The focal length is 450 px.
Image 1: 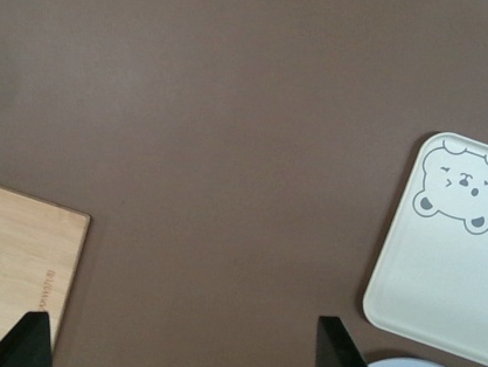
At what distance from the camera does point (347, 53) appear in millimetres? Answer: Point (347, 53) sits about 578 millimetres away.
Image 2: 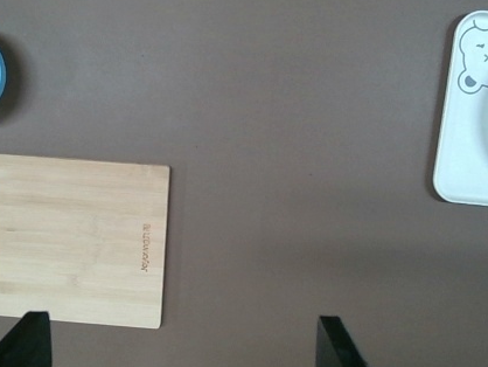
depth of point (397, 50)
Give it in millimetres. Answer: I'd say 637 millimetres.
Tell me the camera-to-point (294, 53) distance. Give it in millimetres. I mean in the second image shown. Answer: 629 millimetres, roughly.
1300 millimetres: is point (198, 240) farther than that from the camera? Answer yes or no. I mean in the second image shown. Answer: no
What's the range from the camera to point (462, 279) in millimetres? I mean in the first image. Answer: About 606 millimetres.
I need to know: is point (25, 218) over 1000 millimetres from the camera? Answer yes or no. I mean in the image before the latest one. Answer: no
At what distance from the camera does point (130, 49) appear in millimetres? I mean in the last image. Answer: About 615 millimetres from the camera.
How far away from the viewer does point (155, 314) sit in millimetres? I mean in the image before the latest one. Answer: 606 millimetres or so.
